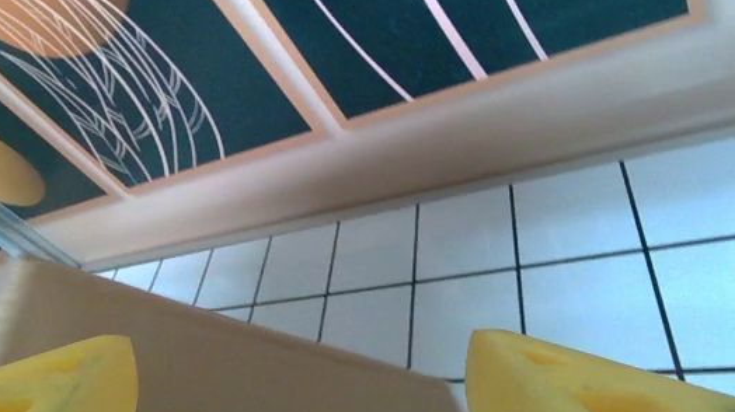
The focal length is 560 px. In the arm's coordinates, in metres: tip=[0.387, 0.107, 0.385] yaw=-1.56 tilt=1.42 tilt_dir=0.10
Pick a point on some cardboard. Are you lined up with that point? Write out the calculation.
Cardboard: at (248, 404)
Spot straight below the gripper: below the picture
Offset right in the picture ~ -0.050 m
Offset up in the picture ~ 0.034 m
Picture right, in the arm's axes = (cos(yaw), sin(yaw)) = (cos(-1.56), sin(-1.56)) = (0.011, -1.000)
Picture up, in the arm's axes = (-sin(yaw), cos(yaw)) = (1.000, 0.011)
Move = offset right * picture right + offset up * picture up = -0.050 * (0.011, -1.000) + 0.034 * (1.000, 0.011) = (0.033, 0.050) m
Goal = tip + move = (0.387, 0.107) + (0.033, 0.050) = (0.420, 0.157) m
Distance to move = sqrt(0.033**2 + 0.050**2) = 0.060 m
Lined up (within 0.02 m)? 0.060 >= 0.02, so no
